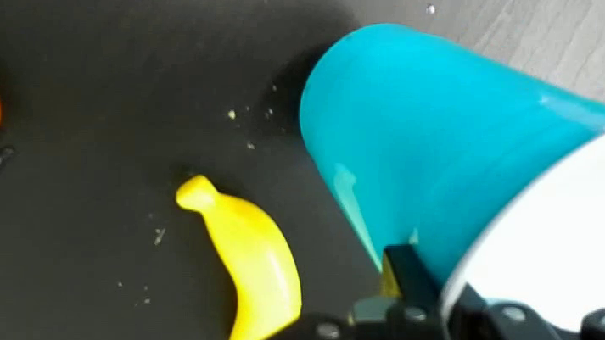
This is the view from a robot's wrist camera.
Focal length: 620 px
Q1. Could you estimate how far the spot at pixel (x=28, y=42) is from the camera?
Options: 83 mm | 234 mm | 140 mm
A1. 234 mm

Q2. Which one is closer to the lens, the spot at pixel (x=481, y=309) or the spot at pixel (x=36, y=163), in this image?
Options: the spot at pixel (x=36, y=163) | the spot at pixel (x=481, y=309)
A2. the spot at pixel (x=481, y=309)

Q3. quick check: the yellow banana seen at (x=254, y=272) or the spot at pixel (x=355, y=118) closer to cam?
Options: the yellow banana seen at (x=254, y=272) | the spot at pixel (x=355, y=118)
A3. the spot at pixel (x=355, y=118)

